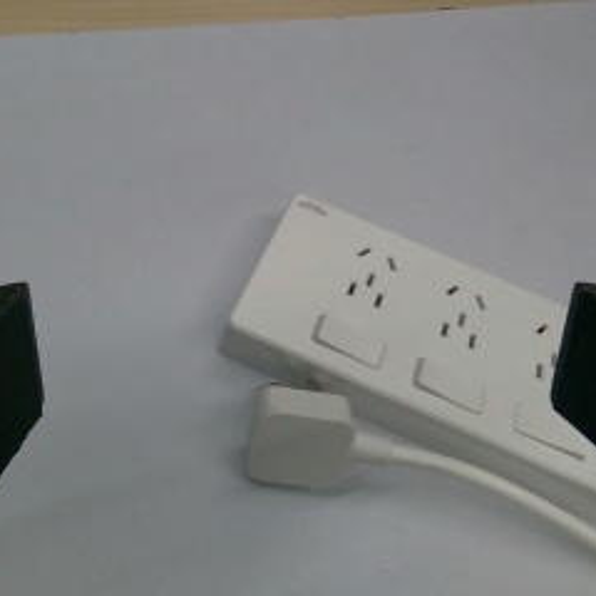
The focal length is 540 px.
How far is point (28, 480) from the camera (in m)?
0.192
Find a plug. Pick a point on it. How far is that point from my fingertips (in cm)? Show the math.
Where the fingertips would meet: at (309, 307), depth: about 11.2 cm
Plug: at (306, 440), depth: about 19.1 cm
Forward = object depth - fingertip depth = 19.1 - 11.2 = 7.9 cm
Right of the fingertips: about 0.6 cm
Down from the fingertips: about 4.8 cm
Straight-line distance = sqrt(forward^2 + right^2 + down^2) = sqrt(7.9^2 + 0.6^2 + 4.8^2) = 9.3 cm
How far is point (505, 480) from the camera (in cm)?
20.3
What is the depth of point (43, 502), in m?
0.189
